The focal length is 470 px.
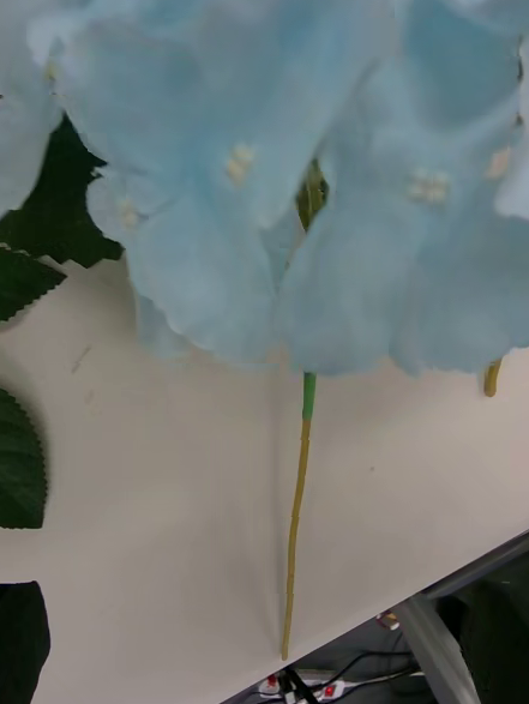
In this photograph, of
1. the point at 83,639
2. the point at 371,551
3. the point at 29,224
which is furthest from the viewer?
the point at 371,551

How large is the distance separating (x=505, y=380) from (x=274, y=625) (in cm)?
16.2

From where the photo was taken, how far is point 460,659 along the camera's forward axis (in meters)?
0.403

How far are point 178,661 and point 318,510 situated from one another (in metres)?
0.092

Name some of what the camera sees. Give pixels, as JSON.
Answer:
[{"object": "blue flower", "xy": [296, 160]}]

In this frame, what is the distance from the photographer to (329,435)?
0.683ft

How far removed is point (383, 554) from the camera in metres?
0.228

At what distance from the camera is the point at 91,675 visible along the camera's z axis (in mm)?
194

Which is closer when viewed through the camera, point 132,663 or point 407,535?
point 132,663

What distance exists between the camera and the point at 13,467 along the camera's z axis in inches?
6.57

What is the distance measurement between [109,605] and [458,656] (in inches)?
13.97

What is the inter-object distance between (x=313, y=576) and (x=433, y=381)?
107 millimetres

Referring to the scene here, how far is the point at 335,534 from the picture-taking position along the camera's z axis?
0.715 feet

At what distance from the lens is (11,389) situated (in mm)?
167

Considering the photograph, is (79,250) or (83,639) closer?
(79,250)

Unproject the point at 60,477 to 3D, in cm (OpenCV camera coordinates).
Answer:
(-7.8, 4.8, 17.7)

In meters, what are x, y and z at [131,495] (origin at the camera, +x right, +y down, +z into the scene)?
(-0.053, 0.058, 0.186)

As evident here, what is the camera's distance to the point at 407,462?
8.78 inches
